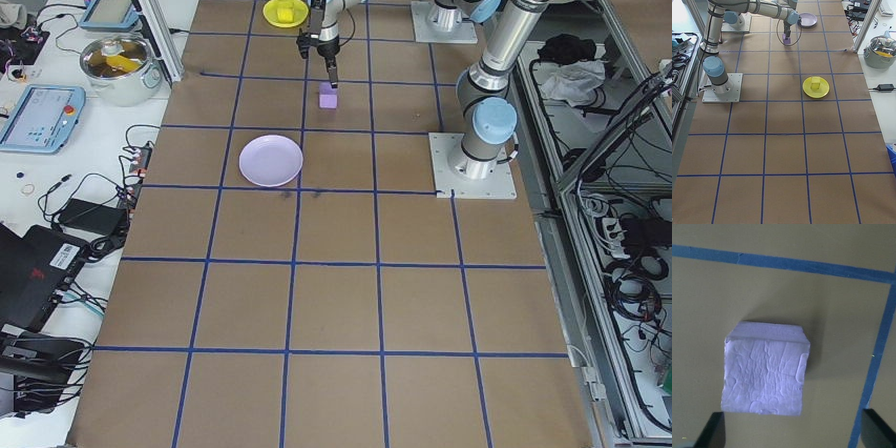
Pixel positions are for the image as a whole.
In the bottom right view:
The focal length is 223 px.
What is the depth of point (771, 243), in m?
0.189
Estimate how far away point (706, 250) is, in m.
0.192
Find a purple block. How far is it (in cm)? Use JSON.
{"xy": [766, 375], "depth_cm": 15.7}
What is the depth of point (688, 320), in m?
0.209
